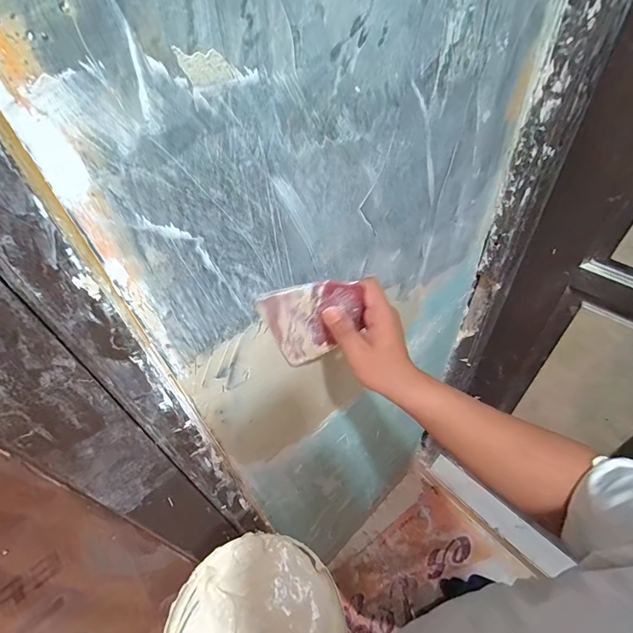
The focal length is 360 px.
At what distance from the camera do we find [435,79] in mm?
344

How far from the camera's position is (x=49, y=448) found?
0.277 m

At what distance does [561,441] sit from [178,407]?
390 millimetres

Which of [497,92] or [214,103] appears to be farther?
[497,92]

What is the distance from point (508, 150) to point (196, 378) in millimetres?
530

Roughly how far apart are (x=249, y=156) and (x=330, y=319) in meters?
0.173

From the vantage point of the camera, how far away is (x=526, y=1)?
366mm

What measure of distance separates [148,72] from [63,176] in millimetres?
71

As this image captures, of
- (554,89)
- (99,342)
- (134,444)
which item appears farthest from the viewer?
(554,89)

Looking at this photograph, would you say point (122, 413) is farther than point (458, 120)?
No

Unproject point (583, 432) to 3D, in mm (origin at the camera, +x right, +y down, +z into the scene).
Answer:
(625, 272, 837)

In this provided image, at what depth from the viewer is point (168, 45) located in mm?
189

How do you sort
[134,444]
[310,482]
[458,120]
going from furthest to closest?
[310,482] > [458,120] > [134,444]

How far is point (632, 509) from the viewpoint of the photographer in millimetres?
281

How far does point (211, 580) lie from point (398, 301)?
1.321 feet

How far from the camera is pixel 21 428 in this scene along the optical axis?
0.254 meters

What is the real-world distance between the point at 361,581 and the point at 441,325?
95.2 centimetres

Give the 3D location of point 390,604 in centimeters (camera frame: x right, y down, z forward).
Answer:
(23.3, 90.8, 112.3)

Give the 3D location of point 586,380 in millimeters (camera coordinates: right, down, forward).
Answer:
(589, 140, 779)

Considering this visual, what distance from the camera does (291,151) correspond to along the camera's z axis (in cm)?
27.5

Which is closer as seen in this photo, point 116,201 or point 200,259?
point 116,201

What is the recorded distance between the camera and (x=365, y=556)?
1.220m

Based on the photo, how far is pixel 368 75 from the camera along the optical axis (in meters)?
0.286
